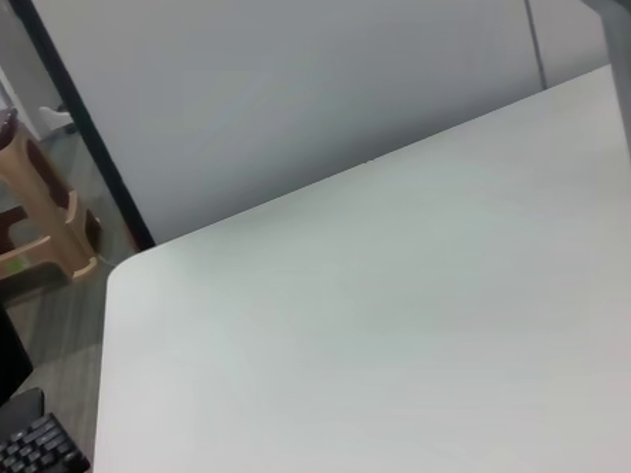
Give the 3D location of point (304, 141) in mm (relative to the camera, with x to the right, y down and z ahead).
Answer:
(-10, -87, 783)

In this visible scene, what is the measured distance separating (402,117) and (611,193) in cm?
23.5

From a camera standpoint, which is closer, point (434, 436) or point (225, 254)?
point (434, 436)

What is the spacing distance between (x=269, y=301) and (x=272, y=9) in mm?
254

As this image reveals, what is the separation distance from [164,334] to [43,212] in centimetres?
169.0

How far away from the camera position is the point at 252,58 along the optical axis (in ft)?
2.42

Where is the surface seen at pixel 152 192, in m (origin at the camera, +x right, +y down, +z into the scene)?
(-0.151, -0.041, 0.796)

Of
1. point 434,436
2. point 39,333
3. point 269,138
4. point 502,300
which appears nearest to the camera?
point 434,436

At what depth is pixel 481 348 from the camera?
0.51m

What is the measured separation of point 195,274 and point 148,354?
9.5cm

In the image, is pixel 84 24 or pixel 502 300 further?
pixel 84 24

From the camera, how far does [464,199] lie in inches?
25.71

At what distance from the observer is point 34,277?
2339 millimetres

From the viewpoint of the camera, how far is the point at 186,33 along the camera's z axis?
721 mm

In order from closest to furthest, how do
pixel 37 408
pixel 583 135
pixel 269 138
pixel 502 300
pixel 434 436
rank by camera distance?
1. pixel 434 436
2. pixel 502 300
3. pixel 583 135
4. pixel 269 138
5. pixel 37 408

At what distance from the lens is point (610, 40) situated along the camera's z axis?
1.263ft

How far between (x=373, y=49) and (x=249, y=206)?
0.613 feet

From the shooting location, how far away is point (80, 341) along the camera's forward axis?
1.98 m

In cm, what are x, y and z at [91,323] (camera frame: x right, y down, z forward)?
(-53.0, 20.6, 202.8)

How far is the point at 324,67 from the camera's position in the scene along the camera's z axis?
0.75 metres

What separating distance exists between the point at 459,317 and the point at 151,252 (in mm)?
322

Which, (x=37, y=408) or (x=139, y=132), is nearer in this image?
(x=139, y=132)

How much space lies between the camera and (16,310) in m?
2.22
